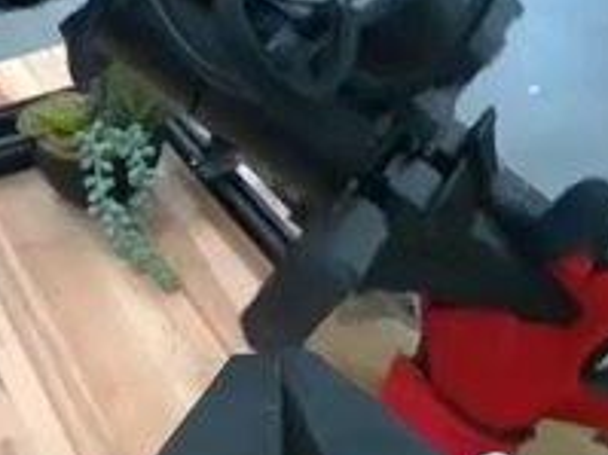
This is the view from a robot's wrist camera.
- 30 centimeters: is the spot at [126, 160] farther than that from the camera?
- yes
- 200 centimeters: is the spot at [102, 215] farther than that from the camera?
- no
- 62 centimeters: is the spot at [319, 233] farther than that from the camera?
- no
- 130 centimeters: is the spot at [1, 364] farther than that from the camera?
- no
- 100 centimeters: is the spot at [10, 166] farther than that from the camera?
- no
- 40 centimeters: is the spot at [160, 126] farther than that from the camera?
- yes
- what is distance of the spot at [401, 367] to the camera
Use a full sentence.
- From where the picture was taken, the spot at [401, 367] is about 41.4 centimeters away.
